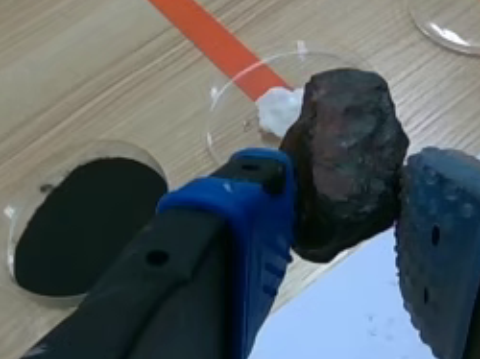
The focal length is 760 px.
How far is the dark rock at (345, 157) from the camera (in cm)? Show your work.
Actual size ≈ 3.5 cm
Edges: (334, 69), (357, 243)
Size in pixels = √((357 − 334)² + (243 − 69)²) = 176 px
Distance = focal length × actual size ÷ size in pixels = 760 × 3.5 ÷ 176 = 15.1 cm
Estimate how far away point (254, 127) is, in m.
0.383
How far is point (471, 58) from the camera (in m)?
0.382
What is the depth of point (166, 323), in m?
0.095
